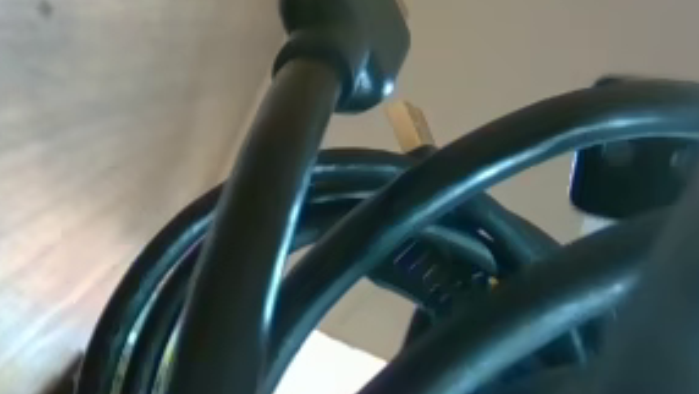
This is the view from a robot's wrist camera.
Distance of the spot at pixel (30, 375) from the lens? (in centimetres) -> 47.4 cm
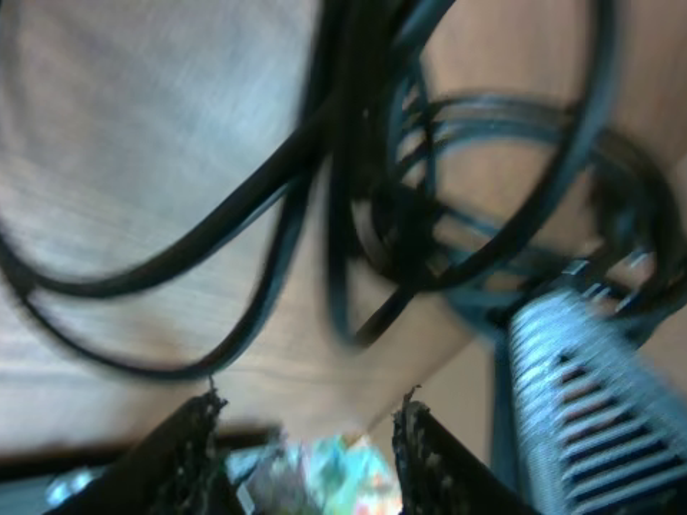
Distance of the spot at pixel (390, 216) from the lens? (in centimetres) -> 12.1 cm
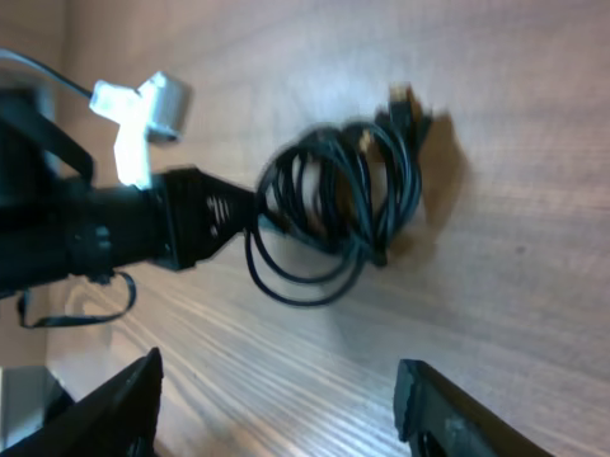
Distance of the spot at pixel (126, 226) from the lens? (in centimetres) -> 25.2 cm
